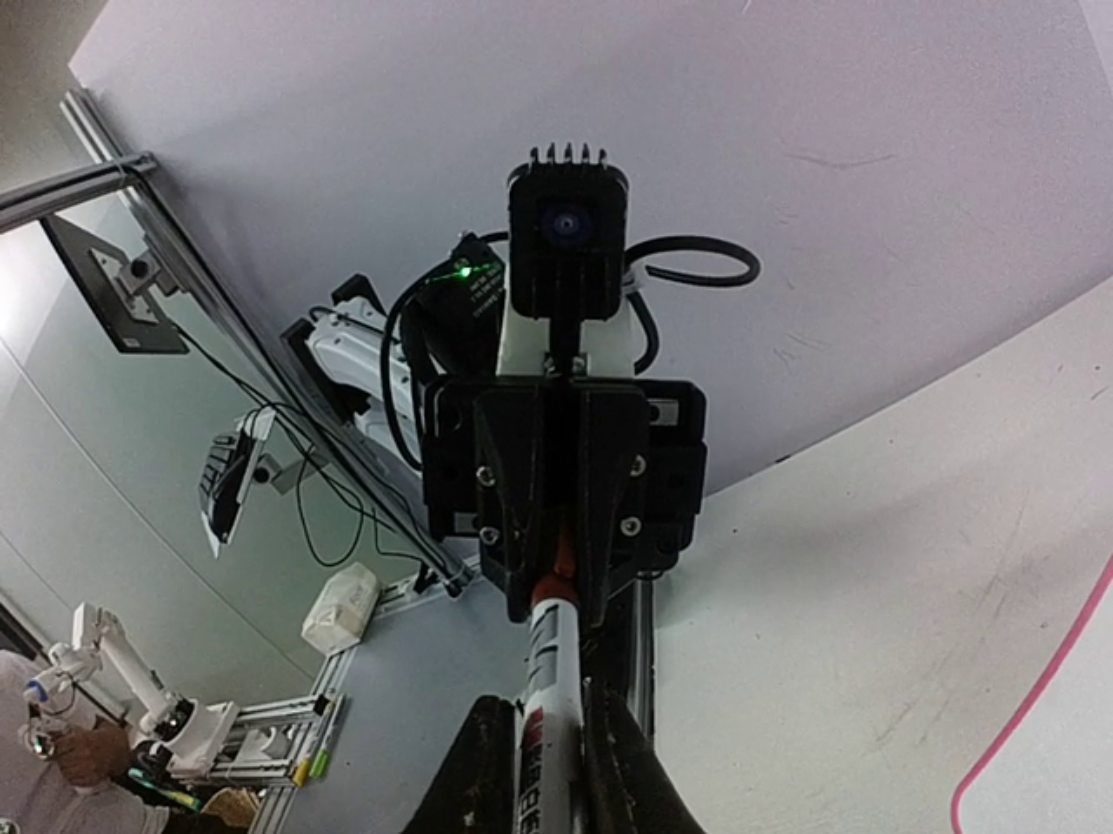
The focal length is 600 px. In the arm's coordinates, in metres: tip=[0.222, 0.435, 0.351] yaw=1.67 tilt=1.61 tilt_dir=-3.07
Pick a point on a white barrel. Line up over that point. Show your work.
White barrel: at (557, 668)
Where the gripper would land: (557, 718)
Gap right in the picture ≈ 0.002 m
Gap up in the picture ≈ 0.009 m
Picture right, in the arm's axes = (cos(yaw), sin(yaw)) = (cos(1.67), sin(1.67)) = (-0.099, 0.995)
Picture up, in the arm's axes = (-sin(yaw), cos(yaw)) = (-0.995, -0.099)
Move = gap right × picture right + gap up × picture up = 0.002 × (-0.099, 0.995) + 0.009 × (-0.995, -0.099) = (-0.009, 0.001) m
Target = tip + move = (0.222, 0.435) + (-0.009, 0.001) = (0.213, 0.436) m
Length of the move = √((-0.009)² + 0.001²) = 0.009 m
Lined up already (within 0.02 m)? 0.009 < 0.02, so yes
